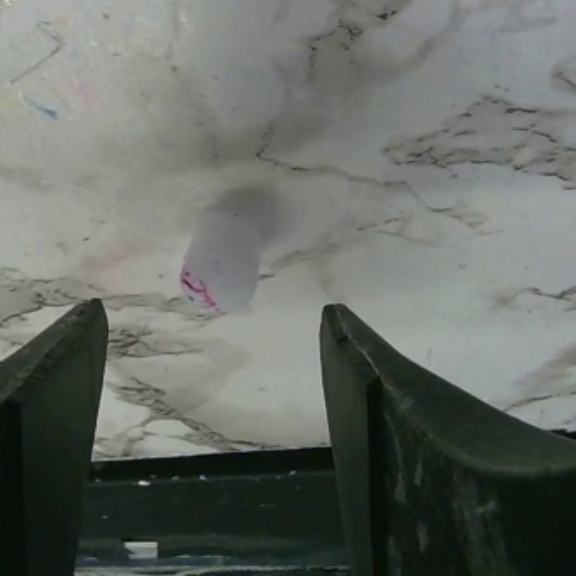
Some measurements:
Sanity check: how long is the small white cylinder really? No need to be exact.

1 inch.

the depth at the small white cylinder? No need to be exact.

7 inches.

